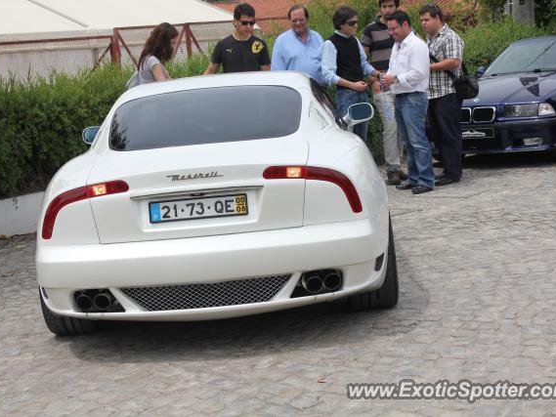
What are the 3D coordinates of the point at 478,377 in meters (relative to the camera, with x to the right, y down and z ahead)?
(0.92, 0.77, 4.83)

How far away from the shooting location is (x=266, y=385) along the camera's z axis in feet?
16.4

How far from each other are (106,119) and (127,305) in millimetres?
1474

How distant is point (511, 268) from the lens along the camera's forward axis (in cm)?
720

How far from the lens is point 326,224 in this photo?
5.53 meters

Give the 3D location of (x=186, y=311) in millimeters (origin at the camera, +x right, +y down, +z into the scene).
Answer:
(-478, 534, 5493)

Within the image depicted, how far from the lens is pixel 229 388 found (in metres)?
4.99

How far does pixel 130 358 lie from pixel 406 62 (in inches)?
228

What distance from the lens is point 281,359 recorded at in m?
5.42

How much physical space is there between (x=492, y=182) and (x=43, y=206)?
6756 millimetres

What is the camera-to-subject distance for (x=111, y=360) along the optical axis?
5.74m

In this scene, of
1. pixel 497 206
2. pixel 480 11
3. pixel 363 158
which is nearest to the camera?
pixel 363 158

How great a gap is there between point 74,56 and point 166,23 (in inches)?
444

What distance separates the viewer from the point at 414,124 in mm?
10838

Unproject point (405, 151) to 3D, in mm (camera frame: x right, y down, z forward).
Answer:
(1718, -766, 14278)

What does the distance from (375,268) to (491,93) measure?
7.29m

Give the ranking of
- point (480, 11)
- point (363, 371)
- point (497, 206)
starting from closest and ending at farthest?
point (363, 371)
point (497, 206)
point (480, 11)

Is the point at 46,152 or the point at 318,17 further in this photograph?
the point at 318,17

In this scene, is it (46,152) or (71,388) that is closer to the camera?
(71,388)

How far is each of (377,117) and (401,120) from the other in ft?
8.86

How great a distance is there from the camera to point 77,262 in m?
5.50

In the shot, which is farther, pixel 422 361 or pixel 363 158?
pixel 363 158

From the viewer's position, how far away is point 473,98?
38.2 ft
